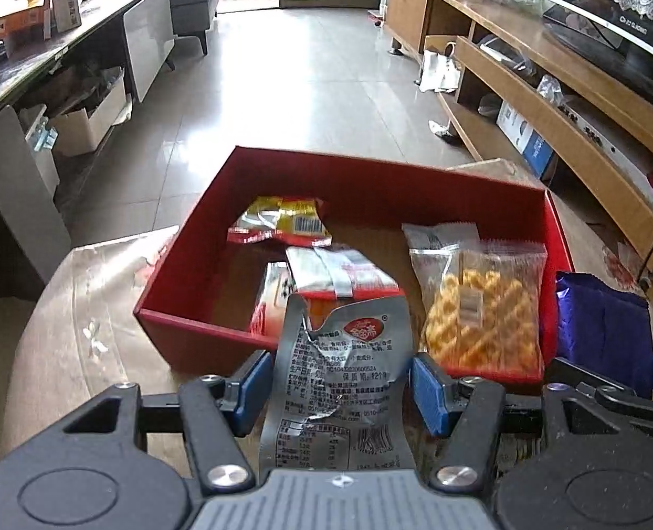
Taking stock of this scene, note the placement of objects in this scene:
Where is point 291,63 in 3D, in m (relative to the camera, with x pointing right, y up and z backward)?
(-0.142, 0.776, -1.363)

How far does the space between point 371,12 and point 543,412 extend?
2524mm

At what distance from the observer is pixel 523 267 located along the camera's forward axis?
0.793 ft

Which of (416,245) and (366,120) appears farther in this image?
(366,120)

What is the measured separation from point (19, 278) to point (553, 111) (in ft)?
2.755

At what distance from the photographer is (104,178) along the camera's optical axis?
83.9 centimetres

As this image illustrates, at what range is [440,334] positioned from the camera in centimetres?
23.2

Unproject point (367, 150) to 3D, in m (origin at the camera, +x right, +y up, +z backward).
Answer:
(0.101, 0.284, -0.939)

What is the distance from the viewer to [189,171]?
86.7 centimetres

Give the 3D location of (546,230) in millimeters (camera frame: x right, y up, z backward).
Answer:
(177, 28, -280)

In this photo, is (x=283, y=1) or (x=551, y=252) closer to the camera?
(x=551, y=252)

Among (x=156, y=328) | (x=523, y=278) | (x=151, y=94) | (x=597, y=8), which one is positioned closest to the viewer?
(x=156, y=328)

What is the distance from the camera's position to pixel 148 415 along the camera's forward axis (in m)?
0.088

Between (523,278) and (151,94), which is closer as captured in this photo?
(523,278)

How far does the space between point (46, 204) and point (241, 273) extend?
389mm

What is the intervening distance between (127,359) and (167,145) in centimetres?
83.3

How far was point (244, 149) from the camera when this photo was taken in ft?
1.044

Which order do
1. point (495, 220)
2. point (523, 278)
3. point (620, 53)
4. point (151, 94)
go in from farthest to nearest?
1. point (151, 94)
2. point (620, 53)
3. point (495, 220)
4. point (523, 278)

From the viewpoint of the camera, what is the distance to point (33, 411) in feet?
0.726

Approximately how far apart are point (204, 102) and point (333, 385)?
1.193 m

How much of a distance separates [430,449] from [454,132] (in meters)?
0.921

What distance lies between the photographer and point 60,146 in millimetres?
653

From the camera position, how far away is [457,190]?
309 millimetres
